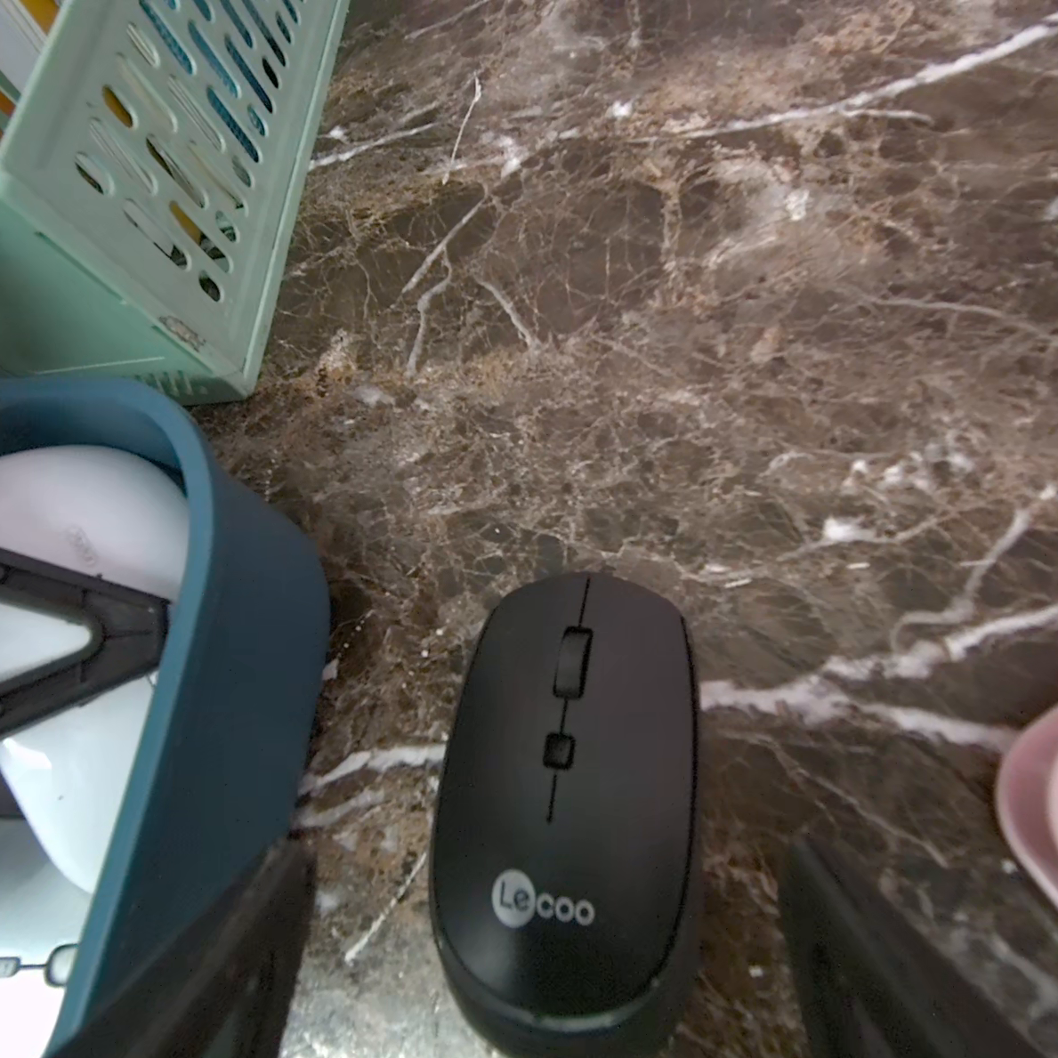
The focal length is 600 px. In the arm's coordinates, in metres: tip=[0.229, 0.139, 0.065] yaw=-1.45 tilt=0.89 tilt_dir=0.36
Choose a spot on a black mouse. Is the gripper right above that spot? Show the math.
Black mouse: pixel (563, 847)
Spot straight below the gripper: (575, 864)
Gap right in the picture: about -0.003 m
Gap up in the picture: about 0.002 m
Picture right, in the arm's axes = (cos(yaw), sin(yaw)) = (cos(-1.45), sin(-1.45)) = (0.121, -0.993)
Picture up, in the arm's axes = (-sin(yaw), cos(yaw)) = (0.993, 0.121)
Move = gap right * picture right + gap up * picture up = -0.003 * (0.121, -0.993) + 0.002 * (0.993, 0.121) = (0.002, 0.003) m
New position = tip + move = (0.229, 0.139) + (0.002, 0.003) = (0.231, 0.142) m
Length of the move = sqrt(0.002^2 + 0.003^2) = 0.004 m
Lined up (within 0.02 m)? 0.004 < 0.02, so yes
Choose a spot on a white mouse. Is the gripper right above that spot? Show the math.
White mouse: pixel (76, 505)
Spot straight below the gripper: (575, 864)
Gap right in the picture: about -0.110 m
Gap up in the picture: about 0.069 m
Picture right, in the arm's axes = (cos(yaw), sin(yaw)) = (cos(-1.45), sin(-1.45)) = (0.121, -0.993)
Picture up, in the arm's axes = (-sin(yaw), cos(yaw)) = (0.993, 0.121)
Move = gap right * picture right + gap up * picture up = -0.110 * (0.121, -0.993) + 0.069 * (0.993, 0.121) = (0.055, 0.118) m
New position = tip + move = (0.229, 0.139) + (0.055, 0.118) = (0.284, 0.257) m
Length of the move = sqrt(0.055^2 + 0.118^2) = 0.130 m
Lined up (within 0.02 m)? 0.130 >= 0.02, so no
